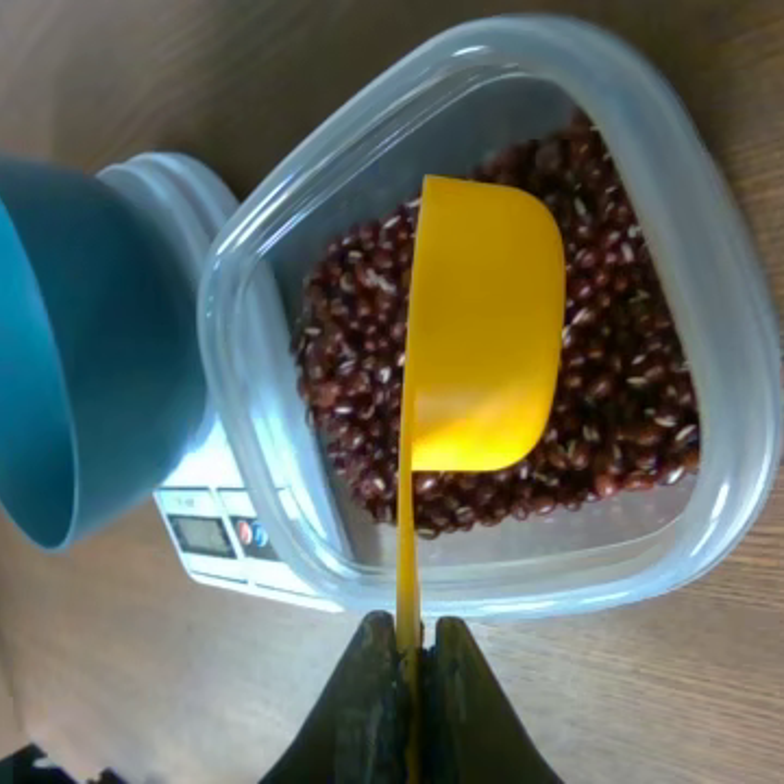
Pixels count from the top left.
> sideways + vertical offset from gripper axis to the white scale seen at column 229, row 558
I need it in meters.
0.104 m left / 0.164 m down
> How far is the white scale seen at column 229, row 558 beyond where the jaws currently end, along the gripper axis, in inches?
9.0 in
